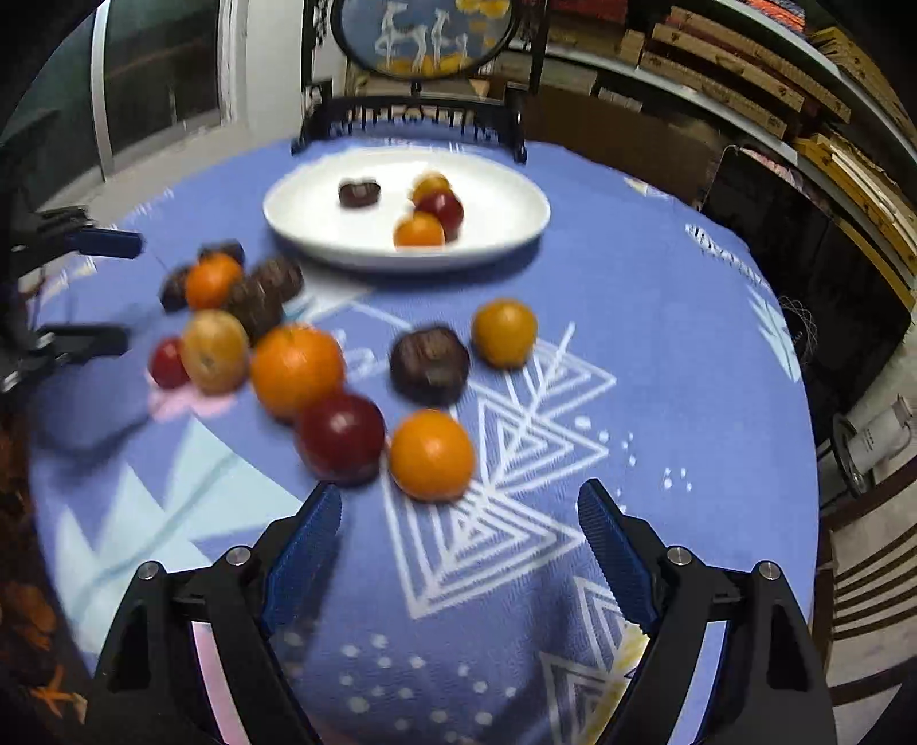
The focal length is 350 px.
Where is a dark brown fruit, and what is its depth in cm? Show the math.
Pixel: (430, 363)
Opposite edges: (389, 365), (470, 365)
Span in the image = 470 - 389 = 81 px
True span ≈ 4.0 cm
Depth = focal length * true span / span in the image = 350 * 4.0 / 81 = 17.3 cm
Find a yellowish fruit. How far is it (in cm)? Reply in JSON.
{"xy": [215, 351], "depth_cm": 14.4}
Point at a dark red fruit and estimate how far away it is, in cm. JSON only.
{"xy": [341, 436], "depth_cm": 12.5}
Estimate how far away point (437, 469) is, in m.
0.127
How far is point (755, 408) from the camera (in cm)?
19.9
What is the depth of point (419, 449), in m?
0.129
